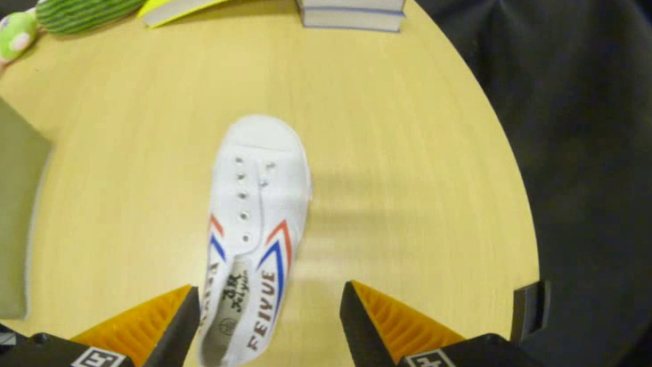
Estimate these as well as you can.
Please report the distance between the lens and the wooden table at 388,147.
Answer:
Approx. 31.7 cm.
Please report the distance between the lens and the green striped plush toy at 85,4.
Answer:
Approx. 26.6 cm.
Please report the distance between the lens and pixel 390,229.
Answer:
Approx. 27.1 cm.
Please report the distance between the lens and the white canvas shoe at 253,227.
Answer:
Approx. 21.2 cm.
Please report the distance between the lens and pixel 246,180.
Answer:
Approx. 22.4 cm.
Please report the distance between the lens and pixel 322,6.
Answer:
Approx. 36.0 cm.
